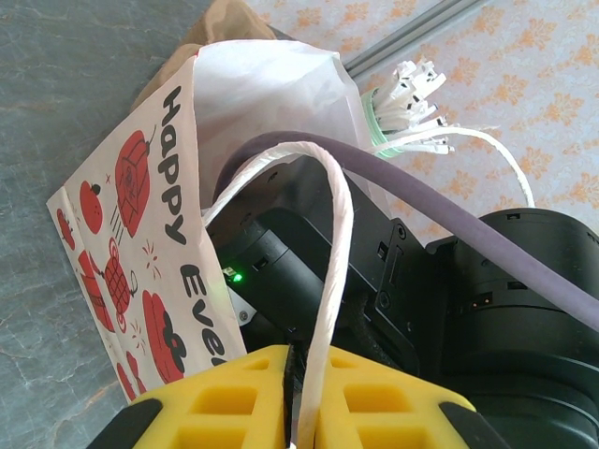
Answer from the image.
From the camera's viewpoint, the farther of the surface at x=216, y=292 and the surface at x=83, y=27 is the surface at x=83, y=27.
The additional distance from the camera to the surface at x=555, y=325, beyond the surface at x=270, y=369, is 1.5 in.
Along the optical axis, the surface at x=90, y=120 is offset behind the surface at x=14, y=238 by 2.8 in.
